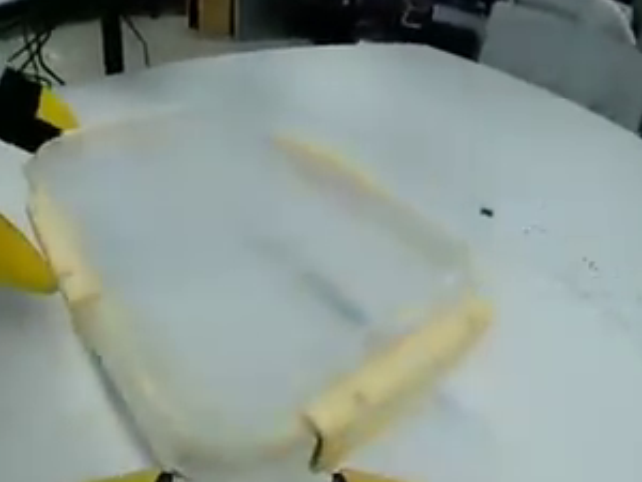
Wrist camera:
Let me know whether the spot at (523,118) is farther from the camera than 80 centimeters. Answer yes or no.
No
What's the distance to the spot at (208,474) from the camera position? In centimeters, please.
About 13.7 centimeters
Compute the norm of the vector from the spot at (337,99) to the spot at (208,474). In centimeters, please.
About 44.7 centimeters
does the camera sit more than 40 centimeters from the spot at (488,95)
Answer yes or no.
Yes
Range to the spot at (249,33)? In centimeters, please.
About 463.7 centimeters
